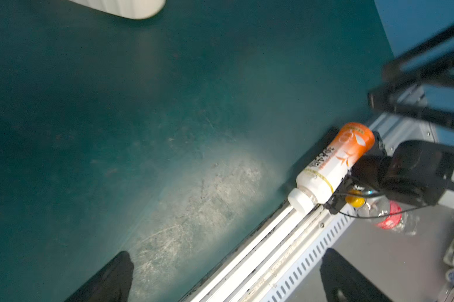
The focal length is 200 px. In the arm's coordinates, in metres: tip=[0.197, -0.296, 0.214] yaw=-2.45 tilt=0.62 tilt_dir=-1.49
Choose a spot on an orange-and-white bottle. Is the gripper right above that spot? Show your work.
Orange-and-white bottle: pixel (320, 178)
Spot straight below the gripper: (172, 177)
Gap right in the picture: about 0.235 m
Gap up in the picture: about -0.010 m
Picture right, in the arm's axes = (cos(yaw), sin(yaw)) = (cos(-2.45), sin(-2.45)) = (-0.770, -0.638)
Picture up, in the arm's axes = (-sin(yaw), cos(yaw)) = (0.638, -0.770)
Move = gap right * picture right + gap up * picture up = 0.235 * (-0.770, -0.638) + (-0.010) * (0.638, -0.770) = (-0.187, -0.142) m
Goal = tip + move = (0.197, -0.296) + (-0.187, -0.142) = (0.010, -0.438) m
Length of the move = sqrt((-0.187)^2 + (-0.142)^2) = 0.235 m
Lined up (within 0.02 m)? 0.235 >= 0.02, so no
